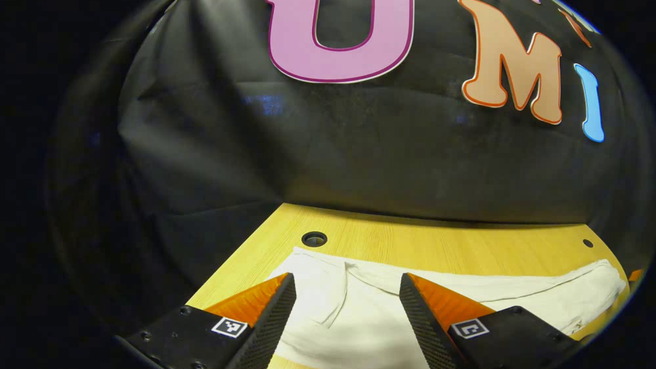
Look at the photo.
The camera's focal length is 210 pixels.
- Which is nearer to the camera, would you say: the trousers at 391,316 or the wooden tabletop at 457,243?
- the trousers
- Please estimate how far the trousers at 391,316 lies from the spot at pixel 491,141. Write numbers in words.
- sixteen inches
- What's the distance from my viewpoint to the spot at pixel 431,208? Write numbers in words.
- seventeen inches
- What depth does the camera see the spot at pixel 402,210 at? Write numbers in words.
- eighteen inches
- How far does the spot at pixel 238,79 lie from the point of view of this shot? Write numbers in words.
- fifteen inches
- If I'm looking through this camera, how far away is the spot at pixel 452,72? Write numbers in words.
- eleven inches
- If you stretched a string from the spot at pixel 238,79 straight to the wooden tabletop at 457,243, how long would it be? Write numbers in words.
- twenty-five inches
